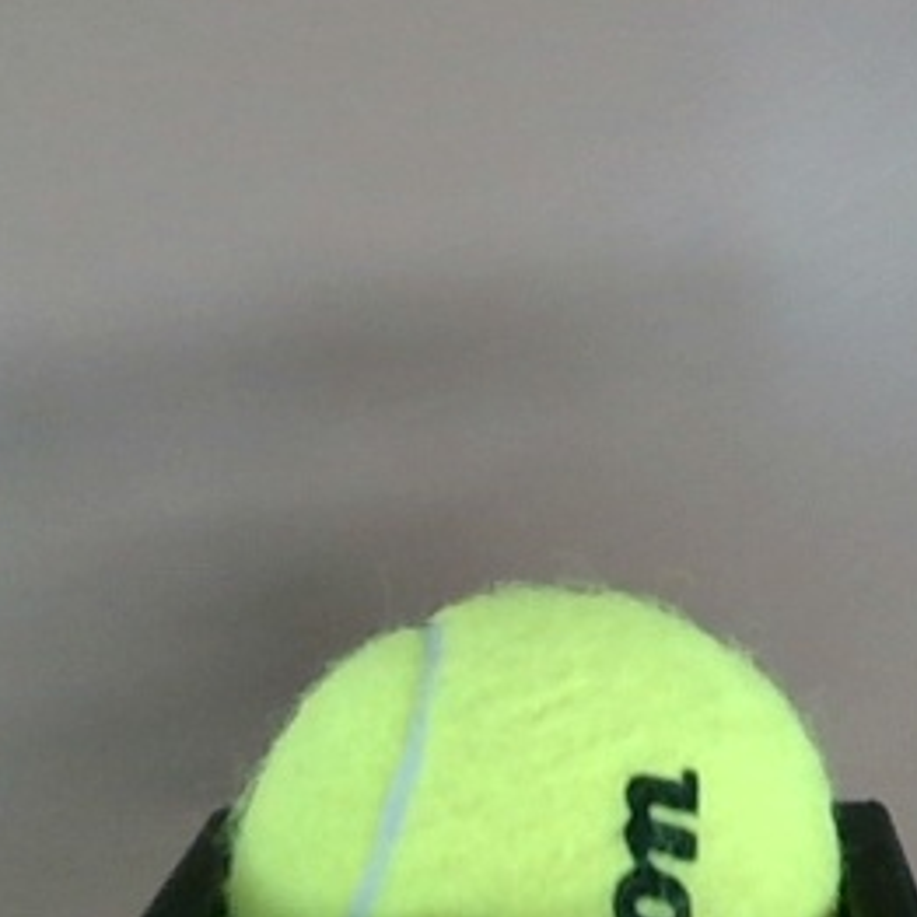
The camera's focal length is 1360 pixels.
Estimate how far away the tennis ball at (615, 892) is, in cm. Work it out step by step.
True size ~ 5.8 cm
Opposite edges: (229, 892), (834, 892)
Size in pixels = 834 - 229 = 605 px
Distance from the camera = focal length * true size / size in pixels = 1360 * 5.8 / 605 = 13.0 cm
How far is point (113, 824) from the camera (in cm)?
36.0
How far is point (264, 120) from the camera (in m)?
0.343
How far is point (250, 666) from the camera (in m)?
0.355
